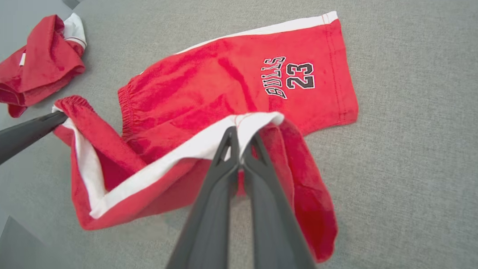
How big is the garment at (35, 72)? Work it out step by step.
Physical span ≈ 20.0 cm
Edges: (6, 103), (82, 25)
Apparent span = √((82 - 6)² + (103 - 25)²) = 109 px
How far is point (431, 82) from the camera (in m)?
0.228
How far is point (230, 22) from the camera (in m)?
0.336
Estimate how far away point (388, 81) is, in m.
0.239
